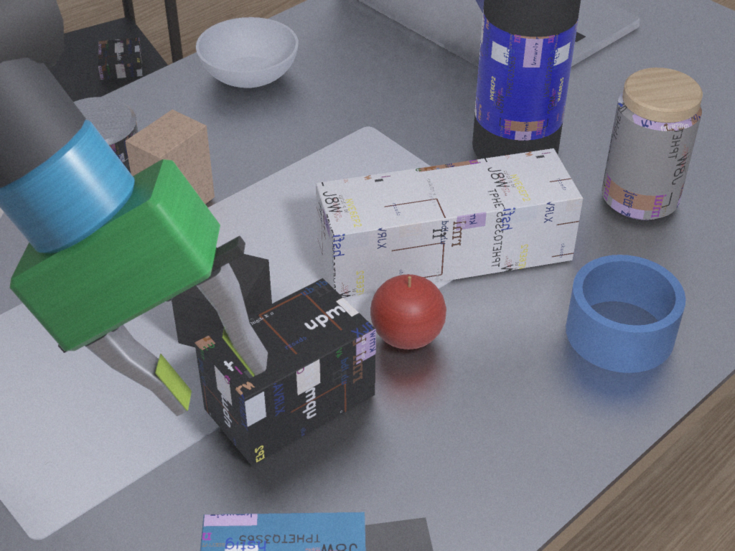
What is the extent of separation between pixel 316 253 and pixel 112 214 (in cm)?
50.2

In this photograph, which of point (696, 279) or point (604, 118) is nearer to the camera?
point (696, 279)

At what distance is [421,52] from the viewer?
1.293m

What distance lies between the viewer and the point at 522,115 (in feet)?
3.570

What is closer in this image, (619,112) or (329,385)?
(329,385)

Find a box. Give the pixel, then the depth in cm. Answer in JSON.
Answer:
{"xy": [296, 374], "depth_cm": 83.9}

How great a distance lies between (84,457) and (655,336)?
0.459 m

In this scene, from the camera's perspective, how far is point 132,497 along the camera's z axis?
0.851 meters

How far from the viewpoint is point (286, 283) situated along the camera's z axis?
1.017m

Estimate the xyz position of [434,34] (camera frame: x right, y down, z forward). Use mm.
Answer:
(75, -270, 1281)

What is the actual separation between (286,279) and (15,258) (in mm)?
250

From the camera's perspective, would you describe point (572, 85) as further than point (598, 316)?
Yes

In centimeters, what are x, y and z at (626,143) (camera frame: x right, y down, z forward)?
(23.4, -11.9, 103.3)

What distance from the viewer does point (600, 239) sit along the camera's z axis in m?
1.064

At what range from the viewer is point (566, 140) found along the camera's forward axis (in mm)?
1174

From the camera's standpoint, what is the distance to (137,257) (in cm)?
55.2

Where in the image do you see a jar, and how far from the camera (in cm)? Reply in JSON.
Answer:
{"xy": [652, 143], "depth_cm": 101.6}

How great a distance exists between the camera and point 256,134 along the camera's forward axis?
118.0 cm

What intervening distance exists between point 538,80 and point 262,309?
1.195 feet
